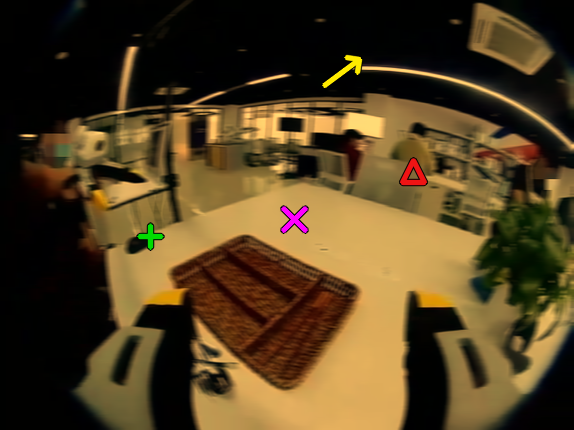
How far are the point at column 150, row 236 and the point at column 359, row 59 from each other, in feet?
12.8 feet
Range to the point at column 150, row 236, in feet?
1.7 feet
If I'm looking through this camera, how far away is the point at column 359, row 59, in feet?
8.4 feet
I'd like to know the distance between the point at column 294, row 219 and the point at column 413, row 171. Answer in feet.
2.8 feet
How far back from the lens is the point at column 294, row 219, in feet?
2.5 feet
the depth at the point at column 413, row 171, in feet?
3.4 feet
